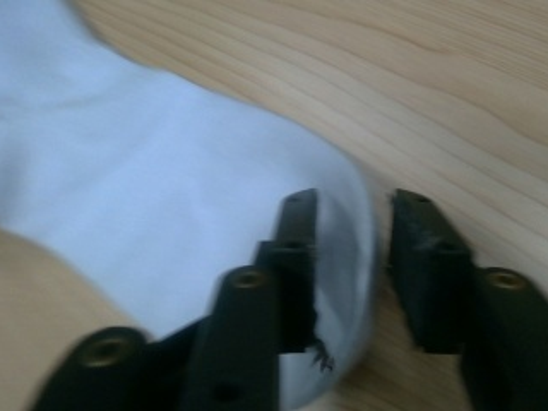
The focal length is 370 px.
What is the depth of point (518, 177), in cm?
12.2
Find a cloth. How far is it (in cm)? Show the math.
Position in the image: (120, 165)
Opposite edges: (98, 287), (206, 89)
Apparent size = sqrt((206 - 98)^2 + (287 - 89)^2) = 226 px
Actual size ≈ 8.6 cm
Depth = focal length * actual size / apparent size = 370 * 8.6 / 226 = 14.1 cm
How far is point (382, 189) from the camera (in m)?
0.123
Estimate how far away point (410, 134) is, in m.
0.132
